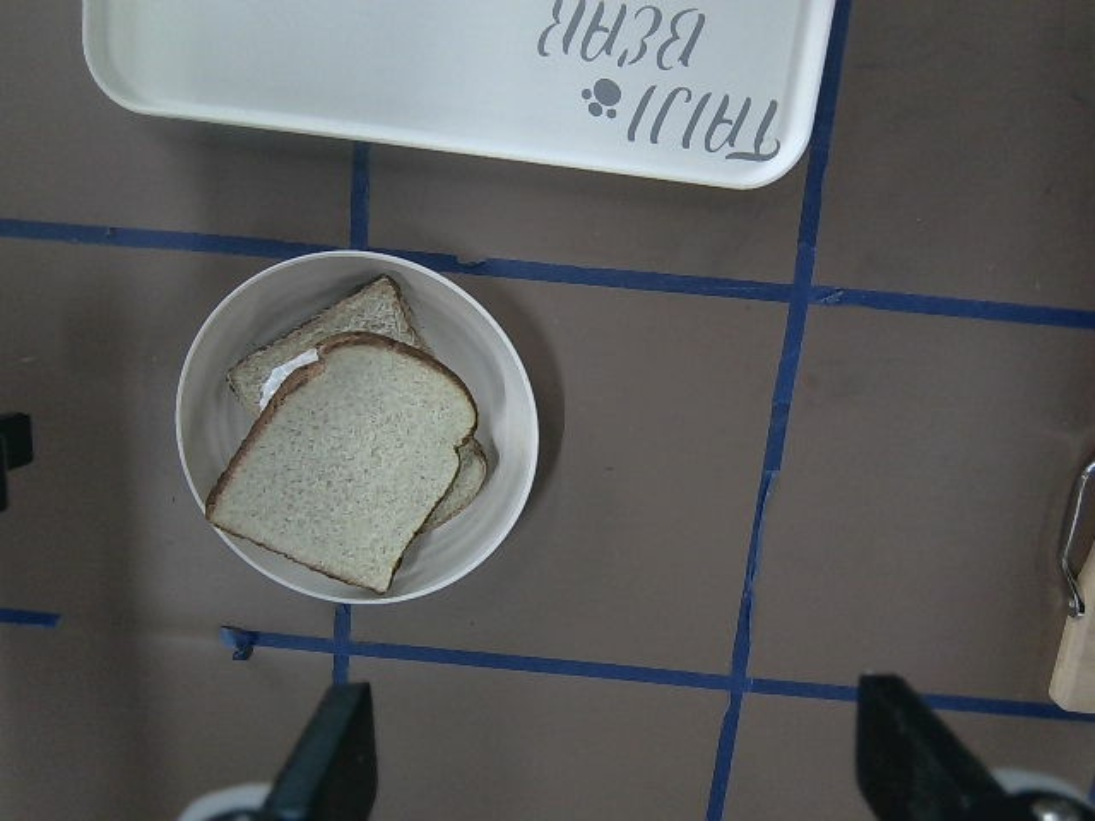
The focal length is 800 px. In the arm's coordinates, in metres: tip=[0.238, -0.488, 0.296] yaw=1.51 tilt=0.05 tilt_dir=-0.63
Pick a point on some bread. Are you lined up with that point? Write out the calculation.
Bread: pixel (348, 460)
Where the gripper would land: (586, 431)
Error right in the picture ≈ -0.126 m
Error up in the picture ≈ -0.006 m
Picture right, in the arm's axes = (cos(yaw), sin(yaw)) = (cos(1.51), sin(1.51)) = (0.061, 0.998)
Picture up, in the arm's axes = (-sin(yaw), cos(yaw)) = (-0.998, 0.061)
Move = error right * picture right + error up * picture up = -0.126 * (0.061, 0.998) + (-0.006) * (-0.998, 0.061) = (-0.002, -0.126) m
Goal = tip + move = (0.238, -0.488) + (-0.002, -0.126) = (0.236, -0.614) m
Length of the move = sqrt((-0.002)^2 + (-0.126)^2) = 0.126 m
Lined up (within 0.02 m)? 0.126 >= 0.02, so no
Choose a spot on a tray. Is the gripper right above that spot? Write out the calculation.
Tray: pixel (697, 89)
Where the gripper would land: (586, 431)
Error right in the picture ≈ 0.060 m
Error up in the picture ≈ 0.183 m
Picture right, in the arm's axes = (cos(yaw), sin(yaw)) = (cos(1.51), sin(1.51)) = (0.061, 0.998)
Picture up, in the arm's axes = (-sin(yaw), cos(yaw)) = (-0.998, 0.061)
Move = error right * picture right + error up * picture up = 0.060 * (0.061, 0.998) + 0.183 * (-0.998, 0.061) = (-0.179, 0.071) m
Goal = tip + move = (0.238, -0.488) + (-0.179, 0.071) = (0.059, -0.417) m
Length of the move = sqrt((-0.179)^2 + 0.071^2) = 0.193 m
Lined up (within 0.02 m)? 0.193 >= 0.02, so no
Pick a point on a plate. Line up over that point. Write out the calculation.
Plate: pixel (291, 291)
Where the gripper would land: (586, 431)
Error right in the picture ≈ -0.158 m
Error up in the picture ≈ 0.084 m
Picture right, in the arm's axes = (cos(yaw), sin(yaw)) = (cos(1.51), sin(1.51)) = (0.061, 0.998)
Picture up, in the arm's axes = (-sin(yaw), cos(yaw)) = (-0.998, 0.061)
Move = error right * picture right + error up * picture up = -0.158 * (0.061, 0.998) + 0.084 * (-0.998, 0.061) = (-0.093, -0.153) m
Goal = tip + move = (0.238, -0.488) + (-0.093, -0.153) = (0.145, -0.641) m
Length of the move = sqrt((-0.093)^2 + (-0.153)^2) = 0.179 m
Lined up before moving (within 0.02 m)? 0.179 >= 0.02, so no
